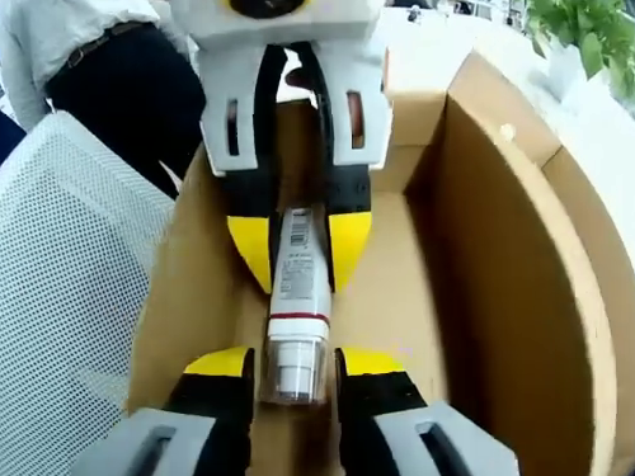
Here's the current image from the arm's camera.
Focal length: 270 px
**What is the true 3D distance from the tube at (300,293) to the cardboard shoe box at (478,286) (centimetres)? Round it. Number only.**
10

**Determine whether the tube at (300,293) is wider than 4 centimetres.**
No.

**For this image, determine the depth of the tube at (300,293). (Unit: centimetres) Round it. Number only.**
13

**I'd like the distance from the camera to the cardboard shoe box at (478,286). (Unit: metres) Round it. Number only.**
0.12

